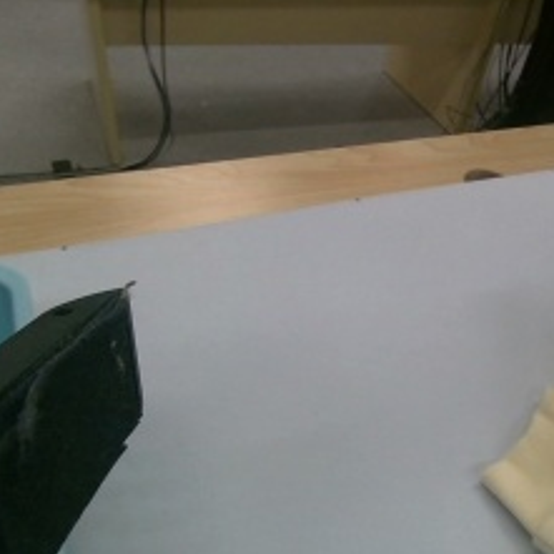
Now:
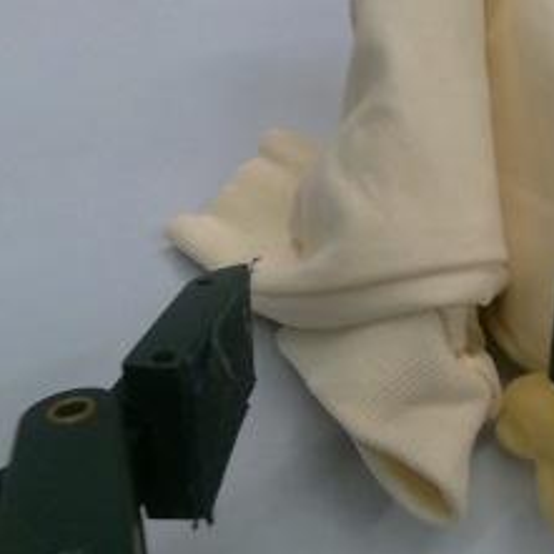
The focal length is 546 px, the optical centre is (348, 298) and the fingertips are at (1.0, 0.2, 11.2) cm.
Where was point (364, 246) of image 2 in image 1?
out of view
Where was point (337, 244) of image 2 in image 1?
out of view
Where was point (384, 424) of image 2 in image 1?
out of view
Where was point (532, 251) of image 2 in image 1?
out of view
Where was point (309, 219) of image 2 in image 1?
out of view
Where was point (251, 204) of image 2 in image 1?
[539, 458]
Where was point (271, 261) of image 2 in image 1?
out of view
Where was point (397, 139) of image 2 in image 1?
out of view
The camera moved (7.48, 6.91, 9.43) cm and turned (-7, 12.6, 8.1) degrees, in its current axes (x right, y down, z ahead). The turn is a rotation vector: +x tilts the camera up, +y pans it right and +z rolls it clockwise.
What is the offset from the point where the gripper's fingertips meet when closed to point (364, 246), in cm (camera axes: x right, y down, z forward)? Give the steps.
Match in image 1: out of view, so can't triangulate
Estimated depth ≈ 13.3 cm
Right of the camera = (x - centre x) × depth / focal length = (364 - 348) × 13.3 / 546 = 0.4 cm
Down from the camera = (y - centre y) × depth / focal length = (246 - 298) × 13.3 / 546 = -1.3 cm
Offset = (right, down, depth) - fingertips = (0.4, -1.3, 13.3) - (1.0, 0.2, 11.2) = (-0.6, -1.5, 2.1) cm
Is that point where the fingertips would close? no
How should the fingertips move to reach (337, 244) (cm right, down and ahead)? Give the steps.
Match in image 1: out of view, so can't triangulate
Estimated depth ≈ 13.7 cm
Right of the camera = (x - centre x) × depth / focal length = (337 - 348) × 13.7 / 546 = -0.3 cm
Down from the camera = (y - centre y) × depth / focal length = (244 - 298) × 13.7 / 546 = -1.4 cm
Offset = (right, down, depth) - fingertips = (-0.3, -1.4, 13.7) - (1.0, 0.2, 11.2) = (-1.3, -1.6, 2.5) cm
Is that point where the fingertips would close? no
